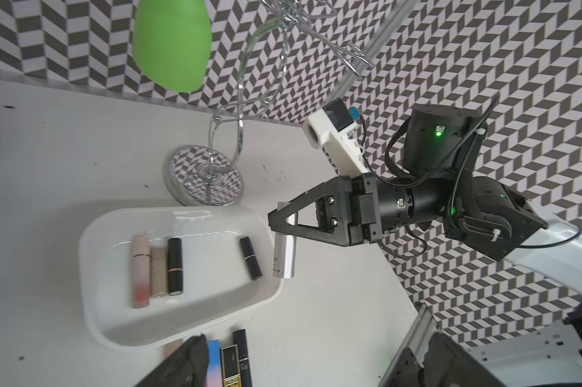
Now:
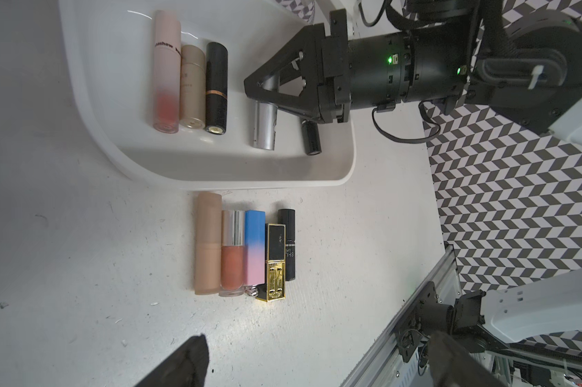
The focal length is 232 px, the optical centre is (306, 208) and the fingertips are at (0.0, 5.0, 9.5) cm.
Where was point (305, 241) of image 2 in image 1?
[260, 351]
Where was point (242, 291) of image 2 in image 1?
out of view
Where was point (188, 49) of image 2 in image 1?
[155, 250]
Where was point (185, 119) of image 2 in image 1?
[154, 294]
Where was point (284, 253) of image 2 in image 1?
[239, 368]
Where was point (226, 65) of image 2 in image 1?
[181, 249]
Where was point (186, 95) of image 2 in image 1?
[154, 279]
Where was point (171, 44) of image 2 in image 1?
[143, 253]
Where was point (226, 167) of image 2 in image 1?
[187, 317]
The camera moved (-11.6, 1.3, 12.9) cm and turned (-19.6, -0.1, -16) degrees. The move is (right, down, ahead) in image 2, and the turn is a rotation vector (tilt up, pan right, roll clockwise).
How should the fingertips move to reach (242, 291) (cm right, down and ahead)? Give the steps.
Match in image 1: out of view, so can't triangulate
Depth ≈ 23.6 cm
Right of the camera ≈ -6.6 cm
Down from the camera ≈ 7.9 cm
Offset = (right, down, depth) − fingertips = (-6.6, 7.9, 23.6) − (0.0, 5.0, 9.5) = (-6.6, 2.9, 14.1) cm
If I closed now, would that point be between the fingertips? no
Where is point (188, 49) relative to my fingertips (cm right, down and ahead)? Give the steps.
Match in image 1: (155, 250)
Lens distortion: small, but non-square pixels can throw off triangulation
Depth ≈ 21.9 cm
Right of the camera ≈ -11.2 cm
Down from the camera ≈ -14.2 cm
Offset = (right, down, depth) − fingertips = (-11.2, -14.2, 21.9) − (0.0, 5.0, 9.5) = (-11.2, -19.2, 12.4) cm
If I closed now, would that point be between the fingertips? no
